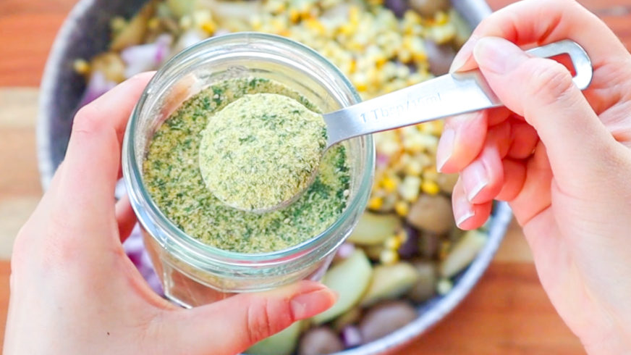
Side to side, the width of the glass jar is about 80mm.
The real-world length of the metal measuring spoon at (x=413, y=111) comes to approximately 122mm.
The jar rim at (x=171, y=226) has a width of 75mm.
